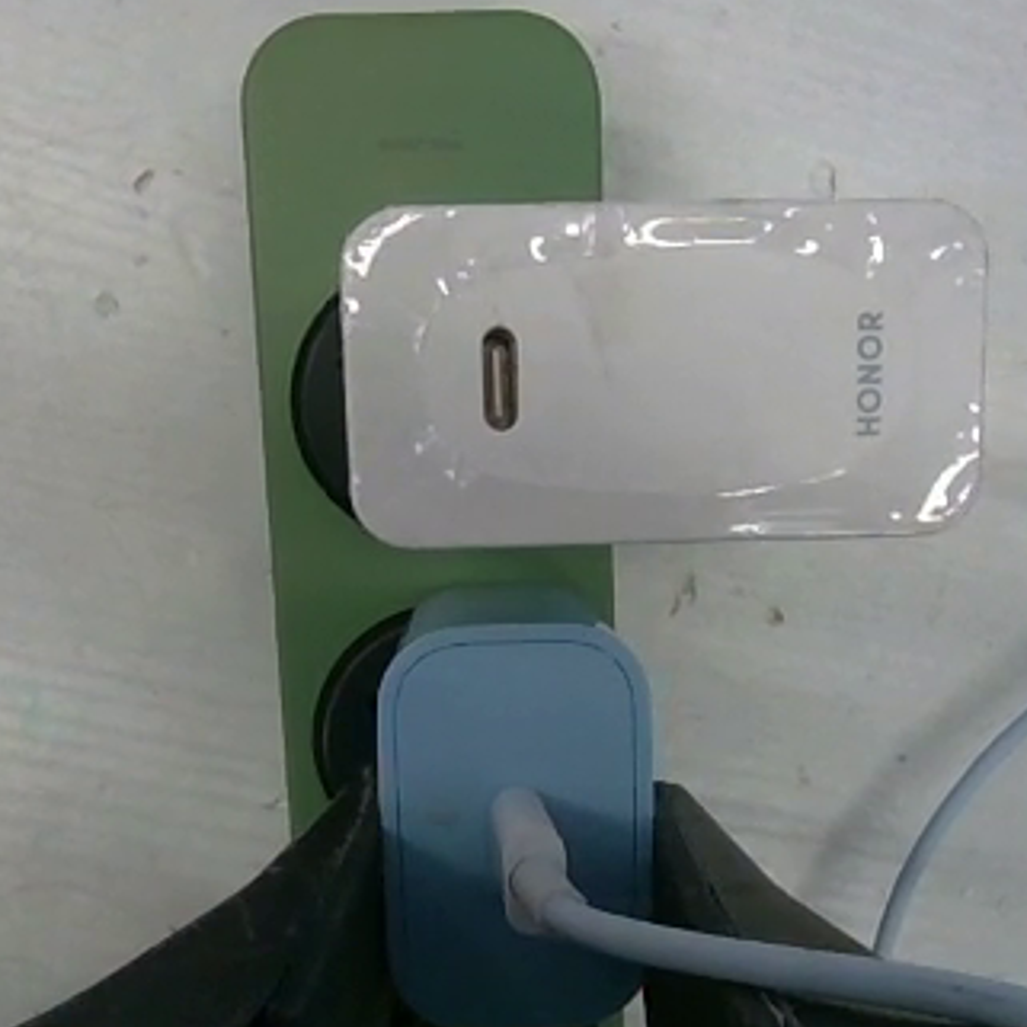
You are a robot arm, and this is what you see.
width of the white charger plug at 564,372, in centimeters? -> 2.8 cm.
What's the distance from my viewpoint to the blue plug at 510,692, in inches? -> 4.9 in.
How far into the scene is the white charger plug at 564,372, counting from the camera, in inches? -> 4.2 in.
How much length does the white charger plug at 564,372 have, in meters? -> 0.054 m.
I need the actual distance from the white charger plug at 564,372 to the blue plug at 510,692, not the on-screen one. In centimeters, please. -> 3.3 cm.
